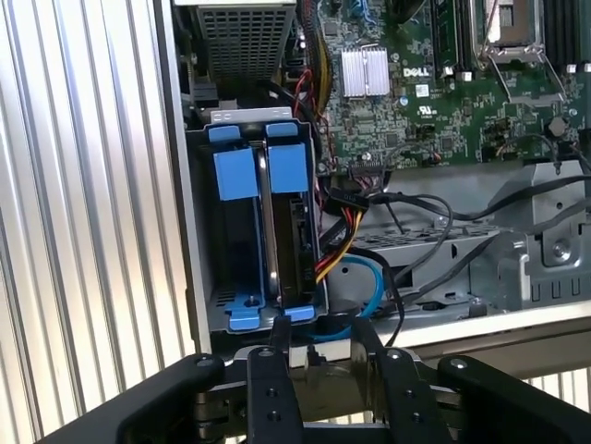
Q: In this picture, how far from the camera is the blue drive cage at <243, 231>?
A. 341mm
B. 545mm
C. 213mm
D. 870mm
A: A.
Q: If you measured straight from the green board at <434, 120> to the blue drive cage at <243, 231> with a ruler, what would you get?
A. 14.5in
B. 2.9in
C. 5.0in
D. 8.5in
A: D.
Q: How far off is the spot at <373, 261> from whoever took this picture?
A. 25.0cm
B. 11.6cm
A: A.
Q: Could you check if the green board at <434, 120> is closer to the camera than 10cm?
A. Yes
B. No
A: B.
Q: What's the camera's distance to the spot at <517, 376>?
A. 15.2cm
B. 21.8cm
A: B.
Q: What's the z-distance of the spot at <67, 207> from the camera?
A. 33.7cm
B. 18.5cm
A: A.
